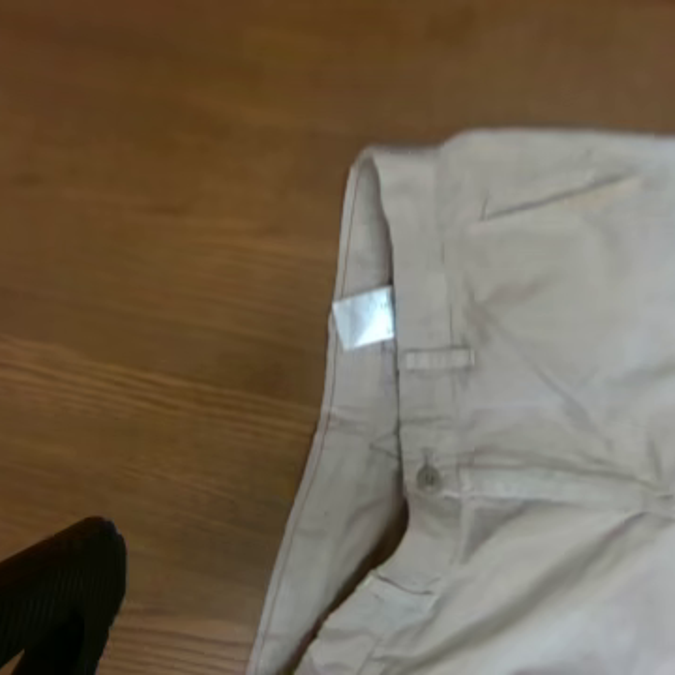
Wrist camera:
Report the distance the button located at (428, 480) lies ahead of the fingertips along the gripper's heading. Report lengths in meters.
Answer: 0.282 m
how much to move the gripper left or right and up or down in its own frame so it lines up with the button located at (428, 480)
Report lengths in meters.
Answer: right 0.009 m and down 0.216 m
